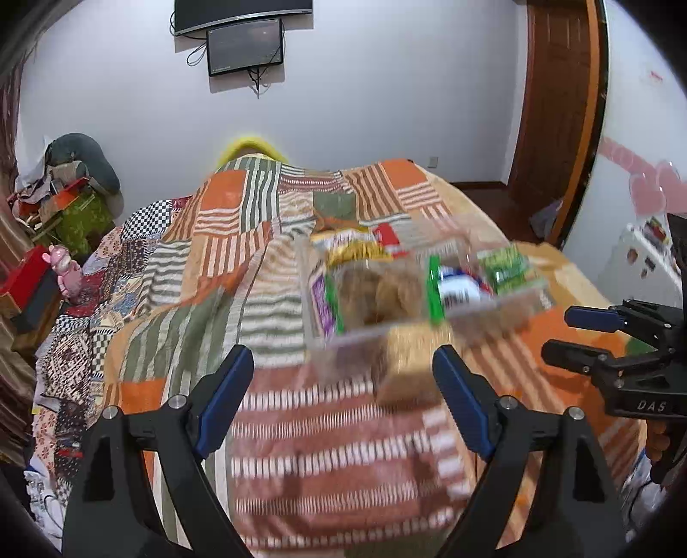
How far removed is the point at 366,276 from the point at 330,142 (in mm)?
1488

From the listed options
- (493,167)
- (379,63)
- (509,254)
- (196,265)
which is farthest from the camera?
(493,167)

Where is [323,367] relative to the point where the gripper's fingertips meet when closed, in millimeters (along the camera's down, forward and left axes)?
(40, 80, 17)

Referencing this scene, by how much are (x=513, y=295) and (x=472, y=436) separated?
0.622 ft

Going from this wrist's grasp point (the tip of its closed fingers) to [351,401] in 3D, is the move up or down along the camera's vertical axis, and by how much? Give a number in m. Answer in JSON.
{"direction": "down", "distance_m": 0.076}

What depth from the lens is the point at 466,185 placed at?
194.6cm

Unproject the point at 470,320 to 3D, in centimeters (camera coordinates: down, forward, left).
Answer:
(3.9, 21.8, -11.4)

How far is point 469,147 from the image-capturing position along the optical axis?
171.8 cm

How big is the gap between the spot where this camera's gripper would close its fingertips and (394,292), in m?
0.081

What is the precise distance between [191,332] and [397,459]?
0.248m

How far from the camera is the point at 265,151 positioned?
4.377 ft

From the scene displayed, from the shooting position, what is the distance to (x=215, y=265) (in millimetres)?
501

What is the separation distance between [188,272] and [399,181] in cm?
57.3

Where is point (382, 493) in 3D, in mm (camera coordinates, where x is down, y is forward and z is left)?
(163, 148, -28)

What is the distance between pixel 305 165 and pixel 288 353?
1.455 metres

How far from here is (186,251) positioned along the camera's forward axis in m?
0.492

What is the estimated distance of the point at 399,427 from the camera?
192 millimetres

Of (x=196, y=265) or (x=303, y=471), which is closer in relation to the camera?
(x=303, y=471)

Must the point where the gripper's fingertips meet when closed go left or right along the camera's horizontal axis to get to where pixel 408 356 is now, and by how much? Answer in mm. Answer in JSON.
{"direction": "right", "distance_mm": 43}

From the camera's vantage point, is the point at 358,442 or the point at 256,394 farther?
the point at 256,394

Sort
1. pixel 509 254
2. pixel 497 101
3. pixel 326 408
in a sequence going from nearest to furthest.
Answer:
pixel 326 408 < pixel 509 254 < pixel 497 101

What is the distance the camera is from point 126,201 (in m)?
1.176

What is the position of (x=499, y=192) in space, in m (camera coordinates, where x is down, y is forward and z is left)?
(-0.770, 1.997, -1.387)

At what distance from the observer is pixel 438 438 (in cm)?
17.9

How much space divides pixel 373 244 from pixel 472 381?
0.661 ft

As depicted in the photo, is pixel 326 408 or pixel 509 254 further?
pixel 509 254

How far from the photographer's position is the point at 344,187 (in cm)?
66.7
